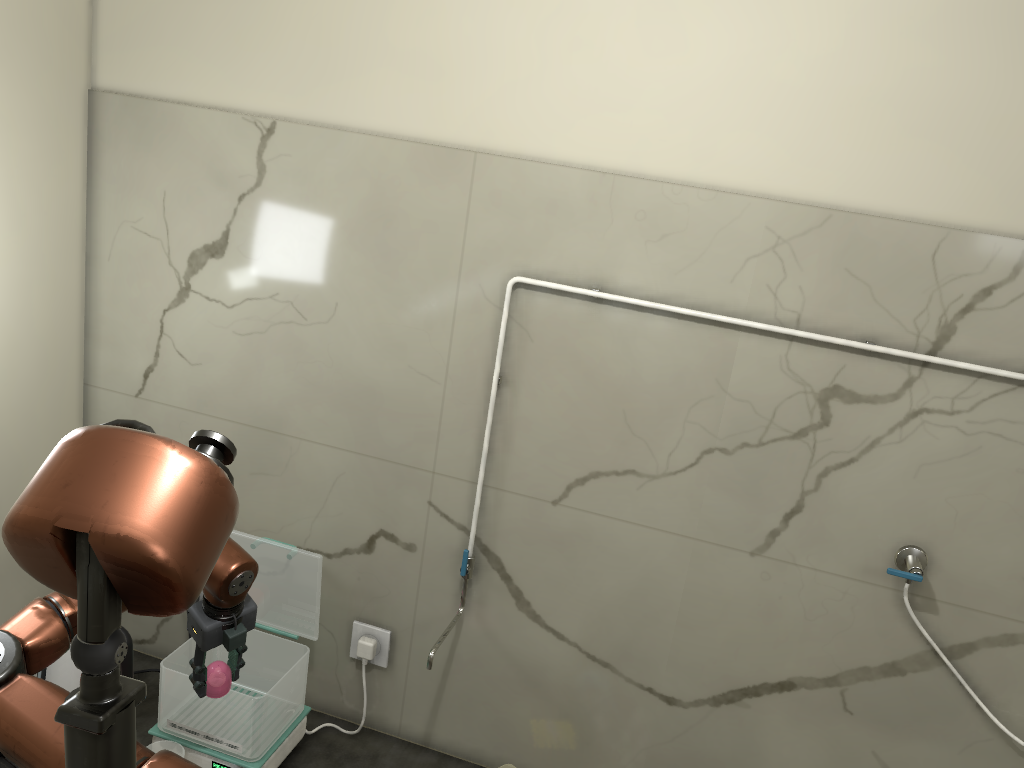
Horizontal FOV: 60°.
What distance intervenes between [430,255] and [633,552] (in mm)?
652

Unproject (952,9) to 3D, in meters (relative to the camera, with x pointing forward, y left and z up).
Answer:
(1.299, -0.643, 0.546)

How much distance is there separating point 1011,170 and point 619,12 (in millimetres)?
643

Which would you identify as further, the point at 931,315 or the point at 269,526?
the point at 269,526

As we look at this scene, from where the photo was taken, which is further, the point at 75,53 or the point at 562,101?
the point at 75,53

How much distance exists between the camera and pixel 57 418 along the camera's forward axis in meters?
1.836

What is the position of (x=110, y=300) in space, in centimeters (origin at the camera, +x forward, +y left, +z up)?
(182.0, 82.1, 17.1)

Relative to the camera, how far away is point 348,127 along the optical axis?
1601 millimetres

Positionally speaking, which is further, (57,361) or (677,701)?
(57,361)

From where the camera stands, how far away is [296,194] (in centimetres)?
165.1

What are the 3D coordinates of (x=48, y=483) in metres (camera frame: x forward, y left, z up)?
(0.647, 0.337, -0.072)

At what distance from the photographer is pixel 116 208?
1.767m

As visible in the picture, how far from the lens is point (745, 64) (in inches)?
54.86

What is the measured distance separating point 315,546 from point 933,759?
120.9 cm

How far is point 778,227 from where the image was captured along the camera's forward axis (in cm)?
142.6

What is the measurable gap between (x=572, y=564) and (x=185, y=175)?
1.044 m

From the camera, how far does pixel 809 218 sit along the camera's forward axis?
4.626ft

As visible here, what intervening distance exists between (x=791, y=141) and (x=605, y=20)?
356 millimetres

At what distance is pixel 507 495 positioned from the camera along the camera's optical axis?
166.7 cm

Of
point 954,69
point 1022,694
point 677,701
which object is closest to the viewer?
point 954,69

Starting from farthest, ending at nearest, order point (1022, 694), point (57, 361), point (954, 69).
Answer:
point (57, 361), point (1022, 694), point (954, 69)

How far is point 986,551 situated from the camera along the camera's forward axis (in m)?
1.448

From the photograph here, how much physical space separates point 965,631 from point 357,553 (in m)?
1.112
